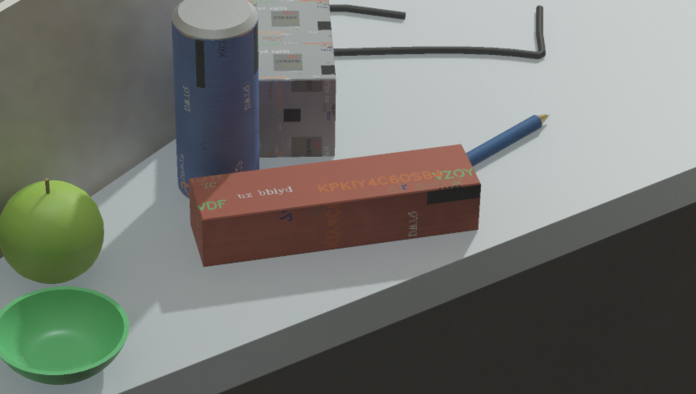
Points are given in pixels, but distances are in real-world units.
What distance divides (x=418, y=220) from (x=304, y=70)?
5.17 inches

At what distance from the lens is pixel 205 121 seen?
1.351 m

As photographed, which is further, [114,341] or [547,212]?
[547,212]

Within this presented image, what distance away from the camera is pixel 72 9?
1314 mm

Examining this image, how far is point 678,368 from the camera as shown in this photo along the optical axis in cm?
100.9

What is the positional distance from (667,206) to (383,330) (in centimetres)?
15.1

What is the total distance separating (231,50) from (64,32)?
10.1 cm

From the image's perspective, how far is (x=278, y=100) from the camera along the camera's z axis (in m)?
1.413

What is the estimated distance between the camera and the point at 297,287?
1330mm

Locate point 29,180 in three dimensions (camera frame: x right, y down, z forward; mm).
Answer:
(-197, -10, 1342)

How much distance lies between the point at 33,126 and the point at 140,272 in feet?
0.363

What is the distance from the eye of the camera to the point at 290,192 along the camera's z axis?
1.346 m

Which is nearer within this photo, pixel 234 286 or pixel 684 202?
pixel 684 202

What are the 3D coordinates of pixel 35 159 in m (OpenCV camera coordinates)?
(-0.193, -0.023, 1.340)

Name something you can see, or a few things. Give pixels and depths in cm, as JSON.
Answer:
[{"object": "bowl", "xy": [61, 334], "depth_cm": 128.4}, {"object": "can", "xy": [215, 88], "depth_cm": 133.5}]

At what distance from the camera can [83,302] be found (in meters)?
1.286

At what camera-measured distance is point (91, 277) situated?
4.380 ft

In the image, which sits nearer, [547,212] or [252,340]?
[252,340]
